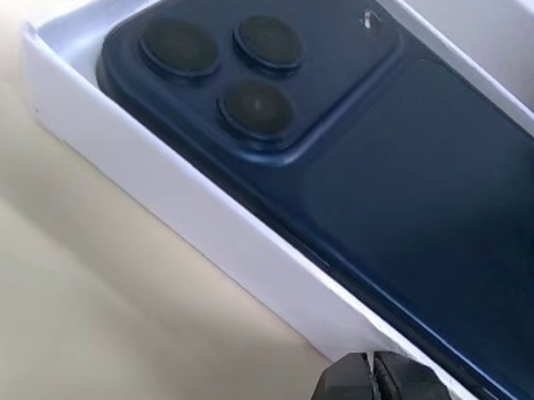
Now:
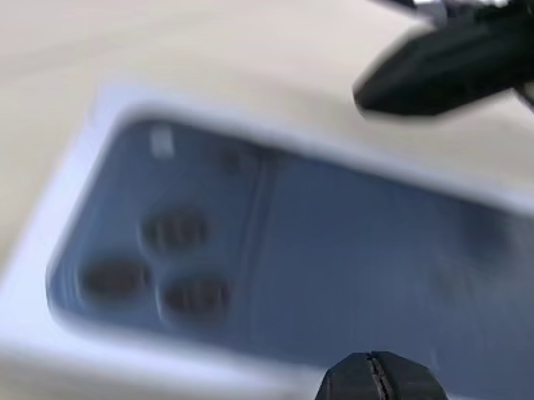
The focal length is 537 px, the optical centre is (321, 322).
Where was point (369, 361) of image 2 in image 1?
on the gripper
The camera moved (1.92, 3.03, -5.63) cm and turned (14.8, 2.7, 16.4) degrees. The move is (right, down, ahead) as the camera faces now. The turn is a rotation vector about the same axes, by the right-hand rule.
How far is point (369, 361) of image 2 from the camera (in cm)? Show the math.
Match in image 1: it moves with the camera, so can't triangulate
Depth by eye ~ 8.8 cm
